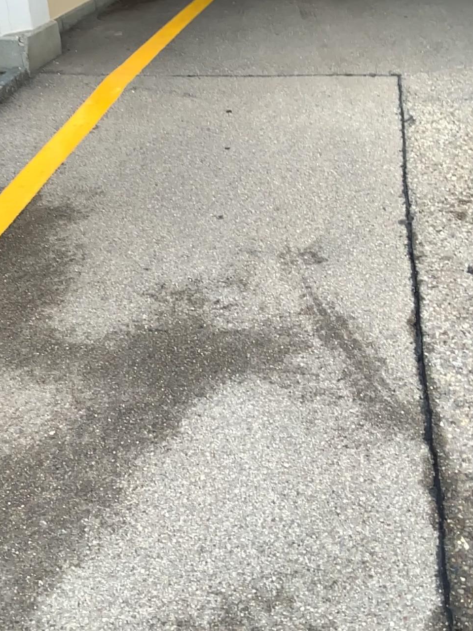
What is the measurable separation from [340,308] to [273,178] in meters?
0.98

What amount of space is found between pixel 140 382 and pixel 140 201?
1161 millimetres

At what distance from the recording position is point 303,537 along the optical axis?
1827 millimetres

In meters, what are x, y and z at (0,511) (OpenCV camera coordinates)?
(-0.57, 0.47, 1.96)

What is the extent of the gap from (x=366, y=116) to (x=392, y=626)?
272cm

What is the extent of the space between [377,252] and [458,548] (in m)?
1.26

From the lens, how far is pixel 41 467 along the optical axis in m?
2.07

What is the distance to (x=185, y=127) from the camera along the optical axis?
3823 mm

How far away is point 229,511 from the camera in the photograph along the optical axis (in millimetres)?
1901

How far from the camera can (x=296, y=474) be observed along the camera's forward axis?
1.98 meters

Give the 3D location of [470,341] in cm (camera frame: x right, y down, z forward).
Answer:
(70, 8, 235)

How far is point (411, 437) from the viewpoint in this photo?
81.2 inches

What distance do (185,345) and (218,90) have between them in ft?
7.21

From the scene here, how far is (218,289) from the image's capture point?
2677 millimetres

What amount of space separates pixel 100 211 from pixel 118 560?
67.6 inches

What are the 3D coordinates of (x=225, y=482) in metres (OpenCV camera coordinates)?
(-0.03, 0.41, 1.98)

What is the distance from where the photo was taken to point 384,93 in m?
4.03

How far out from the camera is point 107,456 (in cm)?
208
